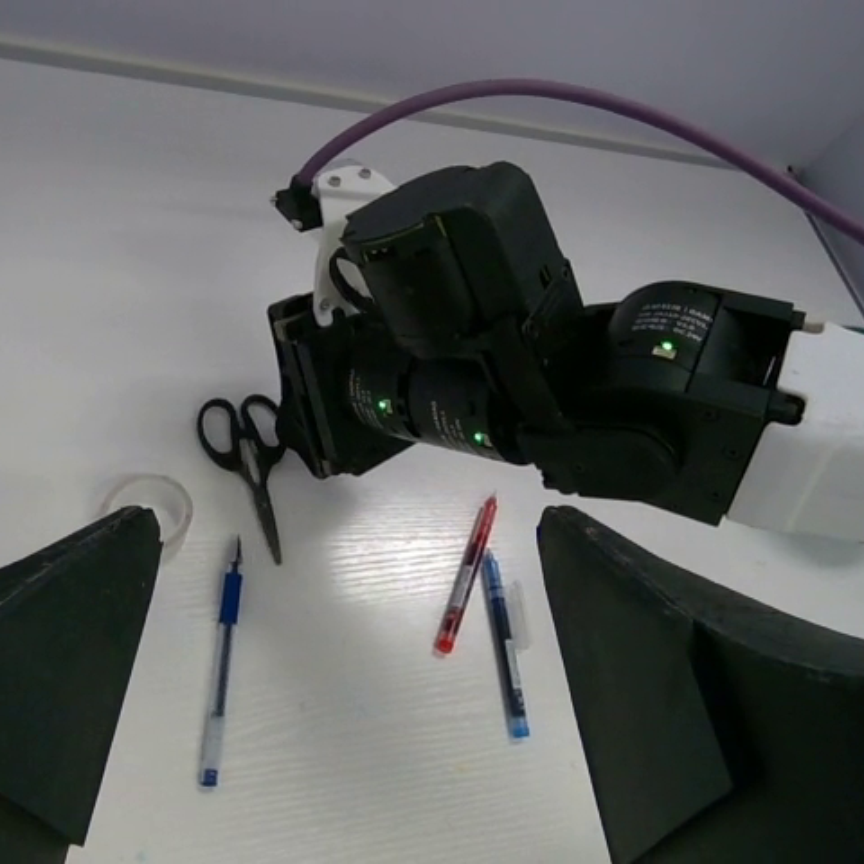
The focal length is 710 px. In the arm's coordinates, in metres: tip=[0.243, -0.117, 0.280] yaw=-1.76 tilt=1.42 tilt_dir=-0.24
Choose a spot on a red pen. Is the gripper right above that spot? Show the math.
Red pen: at (459, 598)
Spot straight below the gripper: (210, 718)
Gap right in the picture ≈ 0.147 m
Gap up in the picture ≈ 0.077 m
Picture right, in the arm's axes = (cos(yaw), sin(yaw)) = (cos(-1.76), sin(-1.76)) = (-0.188, -0.982)
Picture up, in the arm's axes = (-sin(yaw), cos(yaw)) = (0.982, -0.188)
Move = gap right × picture right + gap up × picture up = 0.147 × (-0.188, -0.982) + 0.077 × (0.982, -0.188) = (0.048, -0.159) m
New position = tip + move = (0.243, -0.117) + (0.048, -0.159) = (0.291, -0.276) m
Length of the move = √(0.048² + (-0.159)²) = 0.166 m
Lined up (within 0.02 m)? 0.166 ≥ 0.02, so no
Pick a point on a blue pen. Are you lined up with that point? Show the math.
Blue pen: at (499, 612)
Spot straight below the gripper: (210, 718)
Gap right in the picture ≈ 0.175 m
Gap up in the picture ≈ 0.070 m
Picture right, in the arm's axes = (cos(yaw), sin(yaw)) = (cos(-1.76), sin(-1.76)) = (-0.188, -0.982)
Picture up, in the arm's axes = (-sin(yaw), cos(yaw)) = (0.982, -0.188)
Move = gap right × picture right + gap up × picture up = 0.175 × (-0.188, -0.982) + 0.070 × (0.982, -0.188) = (0.036, -0.185) m
New position = tip + move = (0.243, -0.117) + (0.036, -0.185) = (0.279, -0.302) m
Length of the move = √(0.036² + (-0.185)²) = 0.188 m
Lined up (within 0.02 m)? 0.188 ≥ 0.02, so no
